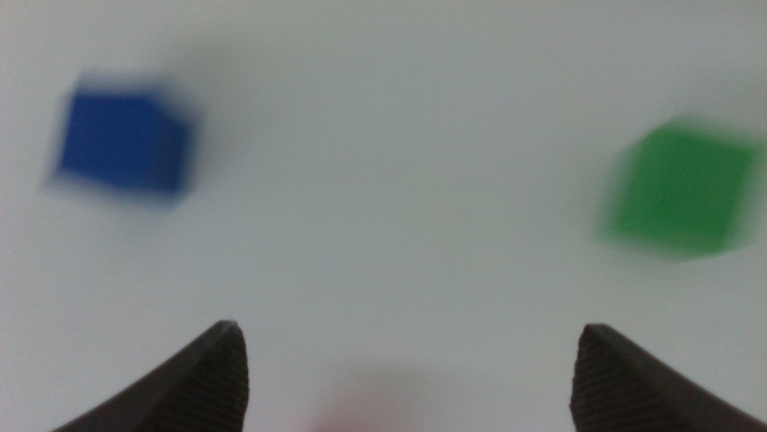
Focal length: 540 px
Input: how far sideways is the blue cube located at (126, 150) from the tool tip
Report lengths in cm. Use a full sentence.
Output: Centering the tool tip on the blue cube located at (126, 150) calls for a sideways translation of 13.6 centimeters to the left.
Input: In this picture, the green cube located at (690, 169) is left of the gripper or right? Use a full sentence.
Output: Measured against the claw, the green cube located at (690, 169) lies right.
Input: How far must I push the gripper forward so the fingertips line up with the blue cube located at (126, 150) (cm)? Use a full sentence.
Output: Moving straight along its axis, the tool tip reaches the level of the blue cube located at (126, 150) after 16.5 centimeters.
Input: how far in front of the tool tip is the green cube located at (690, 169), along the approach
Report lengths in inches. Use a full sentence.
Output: The green cube located at (690, 169) lies ahead of the gripper tips, along the gripper axis, by 5.9 inches.
